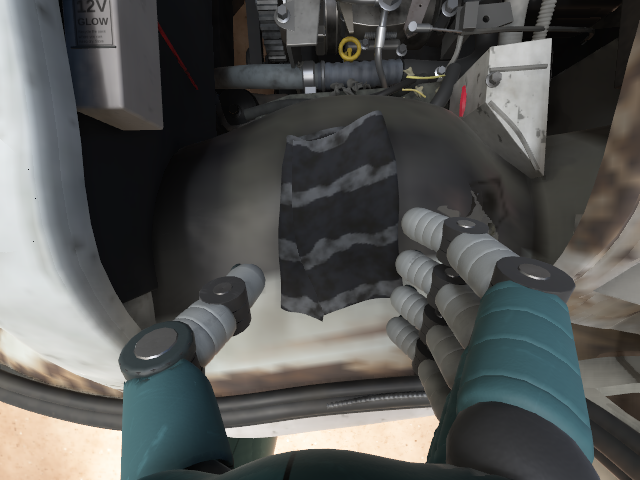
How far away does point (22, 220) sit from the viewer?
3.74 inches

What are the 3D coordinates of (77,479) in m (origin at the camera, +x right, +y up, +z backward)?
(-0.986, -0.974, -1.054)

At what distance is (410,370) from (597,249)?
0.158 metres

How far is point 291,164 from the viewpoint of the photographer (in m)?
0.190

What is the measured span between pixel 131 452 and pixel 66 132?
0.121m

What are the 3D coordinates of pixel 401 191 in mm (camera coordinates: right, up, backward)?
(61, 36, -194)

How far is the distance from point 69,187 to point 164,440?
0.345 feet

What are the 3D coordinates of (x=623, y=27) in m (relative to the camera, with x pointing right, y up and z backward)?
(0.351, 0.246, -0.299)

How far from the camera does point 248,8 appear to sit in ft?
1.399

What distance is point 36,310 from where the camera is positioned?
4.30 inches

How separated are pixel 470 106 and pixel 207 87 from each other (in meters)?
0.283

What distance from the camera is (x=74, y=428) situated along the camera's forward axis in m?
1.034

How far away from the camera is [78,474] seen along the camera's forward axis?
1052 millimetres

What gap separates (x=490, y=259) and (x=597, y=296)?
0.191 metres

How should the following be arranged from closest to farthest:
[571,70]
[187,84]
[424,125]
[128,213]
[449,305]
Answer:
[449,305], [128,213], [424,125], [187,84], [571,70]

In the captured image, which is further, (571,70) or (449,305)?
(571,70)

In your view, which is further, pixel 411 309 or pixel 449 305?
pixel 411 309

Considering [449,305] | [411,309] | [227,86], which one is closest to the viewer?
[449,305]

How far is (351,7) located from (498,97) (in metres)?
0.201

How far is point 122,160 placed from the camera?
175mm

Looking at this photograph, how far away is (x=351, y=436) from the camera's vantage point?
1007 millimetres

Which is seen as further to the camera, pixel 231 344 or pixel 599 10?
pixel 599 10

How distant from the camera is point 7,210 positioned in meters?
0.094
